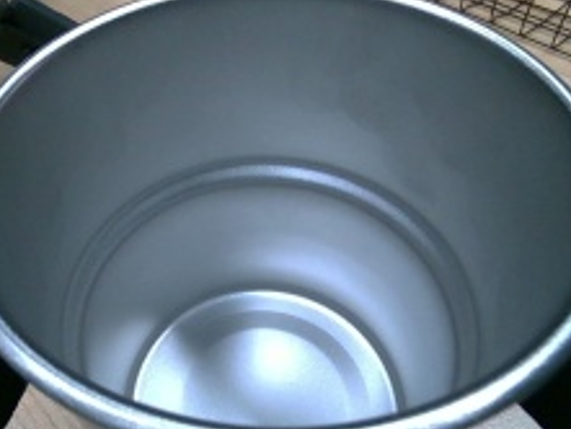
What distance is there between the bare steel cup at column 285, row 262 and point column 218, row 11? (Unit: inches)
2.0 inches
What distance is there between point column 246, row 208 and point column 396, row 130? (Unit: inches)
1.2 inches
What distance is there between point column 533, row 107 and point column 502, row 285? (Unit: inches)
1.0 inches
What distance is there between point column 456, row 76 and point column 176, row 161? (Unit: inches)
1.8 inches
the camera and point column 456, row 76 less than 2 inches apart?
no
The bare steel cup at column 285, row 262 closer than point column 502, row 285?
no
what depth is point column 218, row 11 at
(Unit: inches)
3.4 inches
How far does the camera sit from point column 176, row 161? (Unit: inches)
3.9 inches
